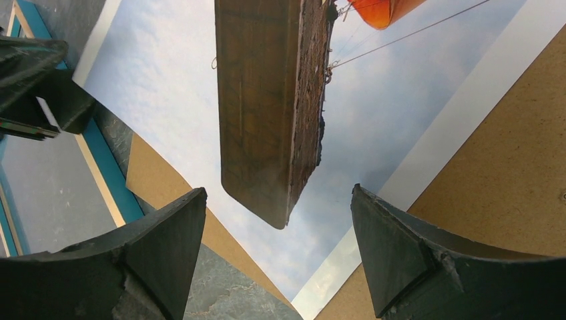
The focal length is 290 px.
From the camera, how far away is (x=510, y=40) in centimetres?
11.7

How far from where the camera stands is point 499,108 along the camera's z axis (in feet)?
0.39

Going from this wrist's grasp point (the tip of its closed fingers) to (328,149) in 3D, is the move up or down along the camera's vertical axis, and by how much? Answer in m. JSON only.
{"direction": "up", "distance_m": 0.023}

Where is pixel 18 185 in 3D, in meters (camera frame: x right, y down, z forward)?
(-0.430, 0.039, 0.467)

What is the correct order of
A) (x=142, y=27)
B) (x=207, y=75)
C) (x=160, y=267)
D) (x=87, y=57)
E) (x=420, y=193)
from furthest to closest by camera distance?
1. (x=87, y=57)
2. (x=142, y=27)
3. (x=207, y=75)
4. (x=420, y=193)
5. (x=160, y=267)

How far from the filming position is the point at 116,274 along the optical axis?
0.07 m

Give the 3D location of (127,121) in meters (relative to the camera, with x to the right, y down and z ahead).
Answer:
(-0.147, -0.038, 0.275)

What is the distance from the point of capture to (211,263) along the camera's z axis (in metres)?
0.22

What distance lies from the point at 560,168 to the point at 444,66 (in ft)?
0.20

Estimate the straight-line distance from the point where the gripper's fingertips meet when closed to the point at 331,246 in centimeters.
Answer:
4.7

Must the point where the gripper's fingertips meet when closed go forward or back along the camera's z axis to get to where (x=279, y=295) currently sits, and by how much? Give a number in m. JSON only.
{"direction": "forward", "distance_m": 0.037}

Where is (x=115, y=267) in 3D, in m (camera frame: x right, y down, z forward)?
(-0.039, 0.025, 0.068)

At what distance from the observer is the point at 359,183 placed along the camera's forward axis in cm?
15.4

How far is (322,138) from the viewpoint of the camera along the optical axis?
0.17 metres

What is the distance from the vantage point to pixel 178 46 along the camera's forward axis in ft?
0.75

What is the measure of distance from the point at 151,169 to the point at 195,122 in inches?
2.77

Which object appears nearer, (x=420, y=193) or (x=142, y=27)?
(x=420, y=193)

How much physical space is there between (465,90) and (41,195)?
1.718 feet

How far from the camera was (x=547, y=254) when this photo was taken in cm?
11.3

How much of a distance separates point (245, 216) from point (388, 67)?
0.13 m

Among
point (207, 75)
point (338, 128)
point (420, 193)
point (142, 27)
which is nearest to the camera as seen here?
point (420, 193)

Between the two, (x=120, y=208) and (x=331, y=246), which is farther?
(x=120, y=208)

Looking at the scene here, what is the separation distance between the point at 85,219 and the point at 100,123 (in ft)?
0.39

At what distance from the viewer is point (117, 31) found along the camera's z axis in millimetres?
281

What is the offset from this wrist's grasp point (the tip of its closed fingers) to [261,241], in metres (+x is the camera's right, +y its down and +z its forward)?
(-0.012, 0.036, 0.042)

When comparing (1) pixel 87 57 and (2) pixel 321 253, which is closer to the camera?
(2) pixel 321 253

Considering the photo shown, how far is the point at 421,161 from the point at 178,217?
4.39 inches
